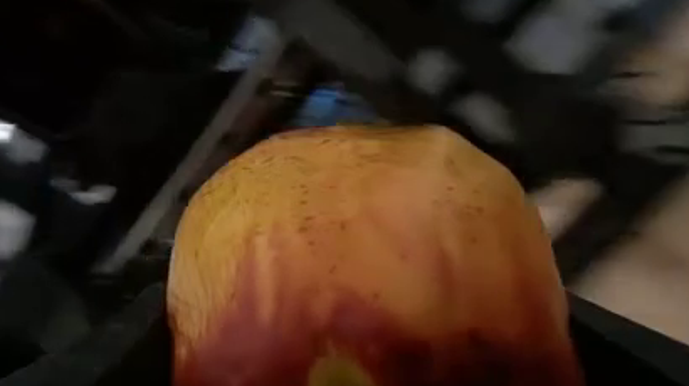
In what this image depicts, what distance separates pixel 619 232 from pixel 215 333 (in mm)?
564

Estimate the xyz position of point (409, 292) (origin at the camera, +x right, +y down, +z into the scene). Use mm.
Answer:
(8, 13, 71)

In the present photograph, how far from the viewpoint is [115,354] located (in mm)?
73

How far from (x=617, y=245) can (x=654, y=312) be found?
0.098 meters

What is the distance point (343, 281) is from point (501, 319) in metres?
0.022

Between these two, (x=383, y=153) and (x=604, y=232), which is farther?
(x=604, y=232)

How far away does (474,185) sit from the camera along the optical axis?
83 millimetres

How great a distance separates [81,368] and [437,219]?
0.168 feet

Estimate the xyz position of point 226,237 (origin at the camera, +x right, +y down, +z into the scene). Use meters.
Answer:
(-0.017, 0.006, 0.077)

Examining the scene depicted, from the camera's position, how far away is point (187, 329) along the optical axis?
0.254 ft

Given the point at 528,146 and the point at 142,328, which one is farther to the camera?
the point at 528,146

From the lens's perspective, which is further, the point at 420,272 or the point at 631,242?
the point at 631,242

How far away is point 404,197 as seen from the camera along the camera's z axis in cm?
7.8

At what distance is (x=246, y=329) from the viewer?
7.2 centimetres

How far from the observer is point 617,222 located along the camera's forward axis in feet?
1.849

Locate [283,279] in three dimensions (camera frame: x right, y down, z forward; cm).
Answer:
(-0.8, 1.2, 7.3)

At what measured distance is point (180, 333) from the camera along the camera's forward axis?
79 millimetres

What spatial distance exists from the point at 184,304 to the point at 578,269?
55.6cm

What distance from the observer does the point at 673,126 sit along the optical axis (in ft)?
1.793

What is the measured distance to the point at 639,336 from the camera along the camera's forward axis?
8.4 cm

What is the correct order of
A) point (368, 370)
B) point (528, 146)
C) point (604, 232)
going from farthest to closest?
point (604, 232) → point (528, 146) → point (368, 370)

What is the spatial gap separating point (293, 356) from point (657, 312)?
0.485 metres

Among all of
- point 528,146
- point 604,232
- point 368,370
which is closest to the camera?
point 368,370
